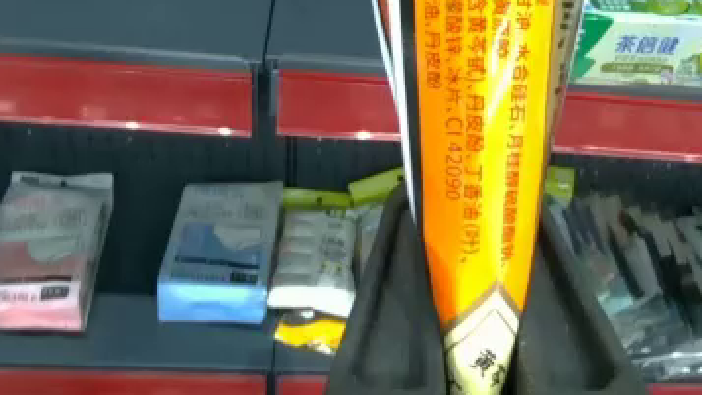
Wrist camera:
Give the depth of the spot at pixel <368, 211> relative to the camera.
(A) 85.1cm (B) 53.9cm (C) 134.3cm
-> A
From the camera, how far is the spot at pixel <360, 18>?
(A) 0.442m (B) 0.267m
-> A
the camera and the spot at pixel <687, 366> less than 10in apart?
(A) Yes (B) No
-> B
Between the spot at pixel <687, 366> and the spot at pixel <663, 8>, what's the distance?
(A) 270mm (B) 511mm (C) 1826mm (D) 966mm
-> B
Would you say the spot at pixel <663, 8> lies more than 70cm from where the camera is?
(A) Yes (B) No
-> B
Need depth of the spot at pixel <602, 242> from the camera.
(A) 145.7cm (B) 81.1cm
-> B
